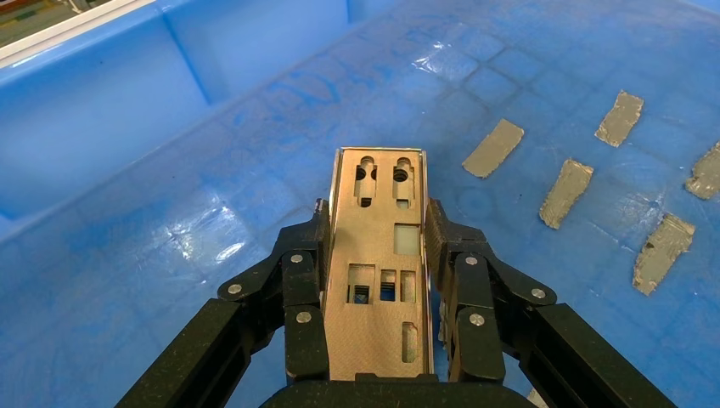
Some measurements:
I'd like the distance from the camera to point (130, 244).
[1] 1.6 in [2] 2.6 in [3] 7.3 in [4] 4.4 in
3
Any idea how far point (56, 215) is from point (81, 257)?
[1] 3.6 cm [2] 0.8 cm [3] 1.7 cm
1
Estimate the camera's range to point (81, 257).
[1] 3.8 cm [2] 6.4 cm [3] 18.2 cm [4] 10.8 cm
3
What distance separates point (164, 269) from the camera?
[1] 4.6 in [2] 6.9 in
2
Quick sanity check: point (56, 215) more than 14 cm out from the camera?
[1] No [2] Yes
2
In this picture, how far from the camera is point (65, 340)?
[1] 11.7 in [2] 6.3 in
2
